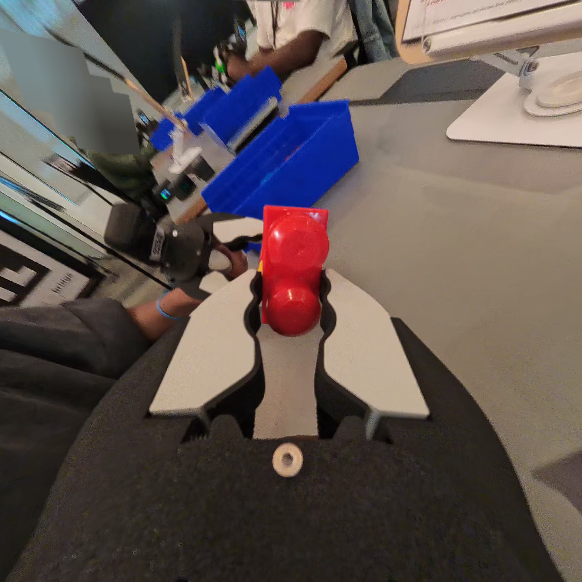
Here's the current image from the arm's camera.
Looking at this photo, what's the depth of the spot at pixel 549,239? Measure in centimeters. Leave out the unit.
23.3
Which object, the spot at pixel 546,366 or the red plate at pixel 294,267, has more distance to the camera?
spot at pixel 546,366
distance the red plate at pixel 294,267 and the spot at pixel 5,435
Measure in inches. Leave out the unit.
13.6
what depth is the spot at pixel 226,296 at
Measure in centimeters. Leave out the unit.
10.4
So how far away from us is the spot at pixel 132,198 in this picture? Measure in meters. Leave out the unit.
2.012
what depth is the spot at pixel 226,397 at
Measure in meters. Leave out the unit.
0.065
